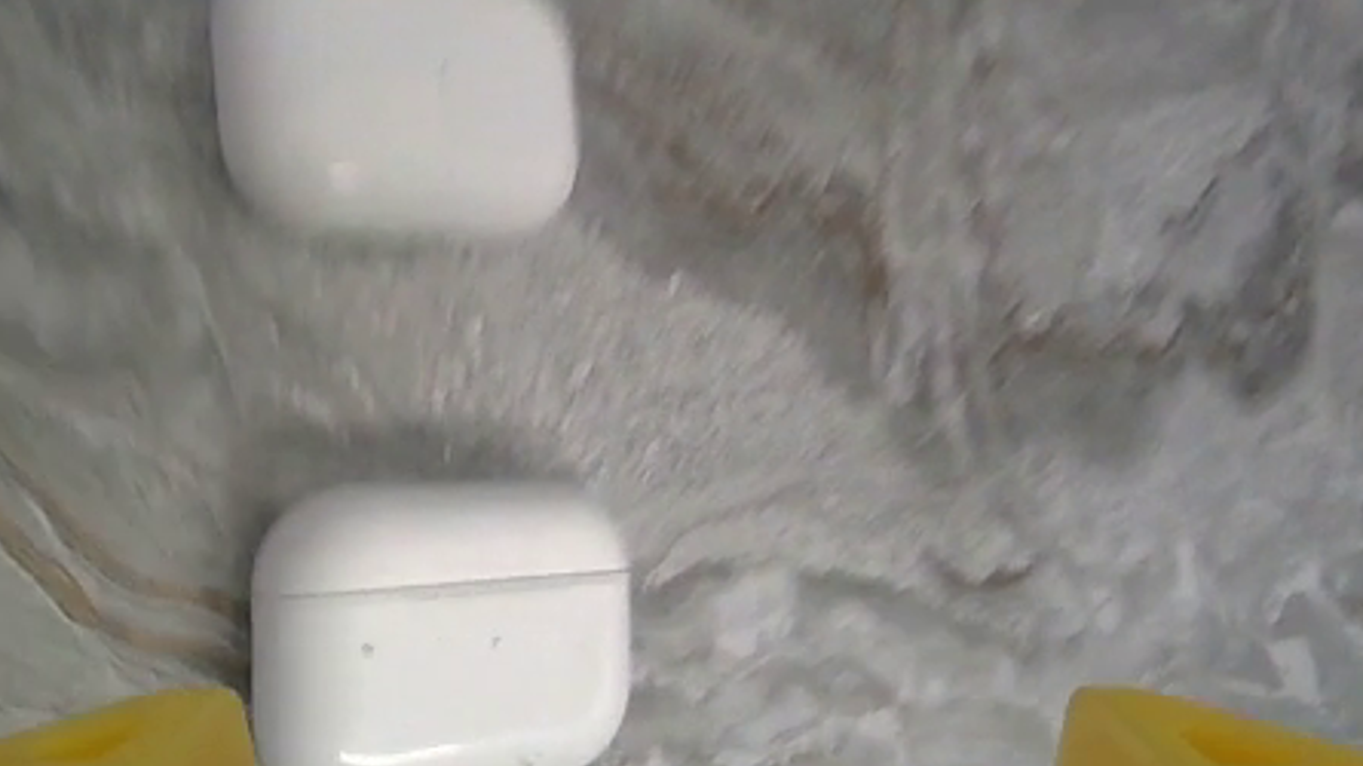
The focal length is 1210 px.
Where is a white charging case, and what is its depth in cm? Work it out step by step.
Pixel: (442, 626)
Endpoints: (254, 655), (630, 645)
Size in the image = √((630 − 254)² + (655 − 645)²) = 376 px
True size ≈ 5.5 cm
Distance = focal length × true size ÷ size in the image = 1210 × 5.5 ÷ 376 = 17.7 cm
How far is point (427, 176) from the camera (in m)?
0.179
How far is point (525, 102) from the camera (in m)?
0.190
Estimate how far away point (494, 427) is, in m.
0.202
